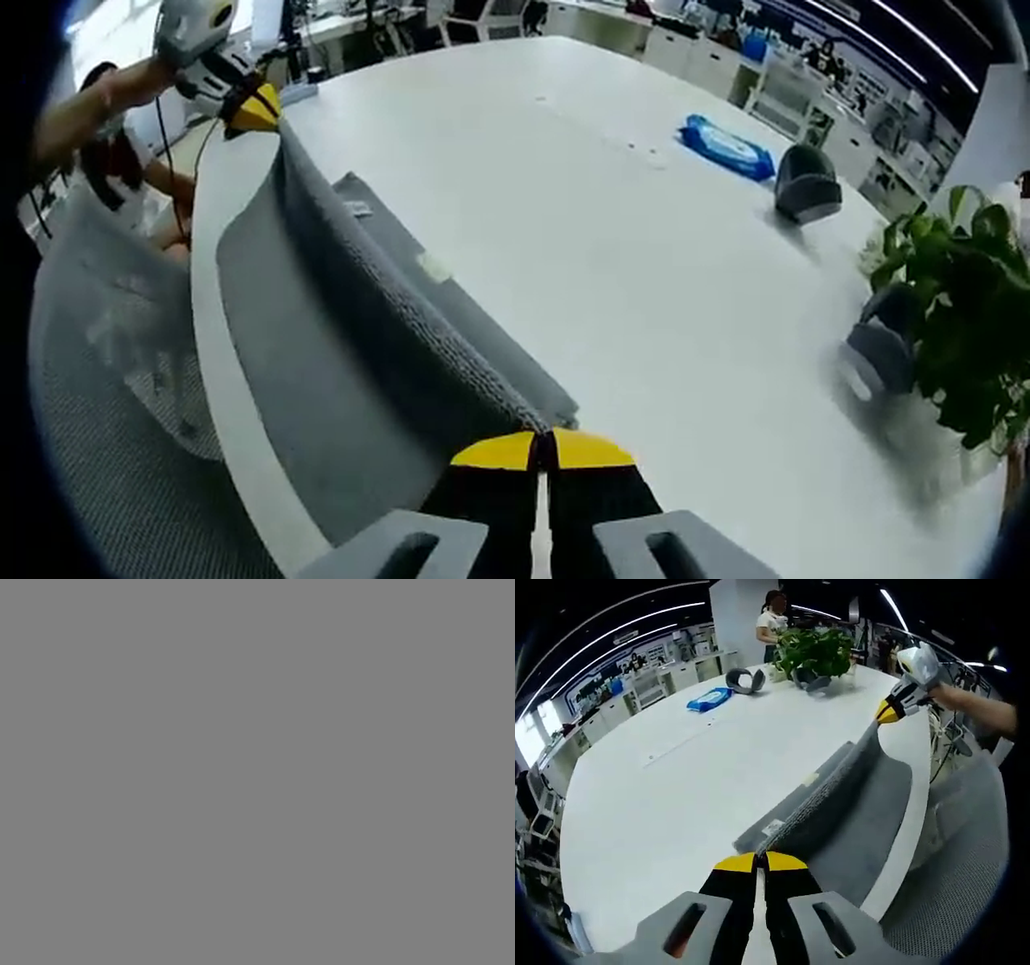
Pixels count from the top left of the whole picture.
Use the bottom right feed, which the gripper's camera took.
sensor-to-blue packet seen at <708, 699> distance: 57.1 centimetres
Euclidean distance pixel <788, 897> to the potted plant seen at <817, 652>: 73.7 centimetres
spatial distance the blue packet seen at <708, 699> to pixel <709, 745>: 27.4 centimetres
pixel <788, 897> z distance from camera: 6.0 centimetres
lens-to-white table seen at <668, 796> distance: 30.1 centimetres
the potted plant seen at <817, 652> distance from lens: 52.3 centimetres
range to pixel <709, 745>: 40.6 centimetres
pixel <792, 632> distance to camera: 56.0 centimetres
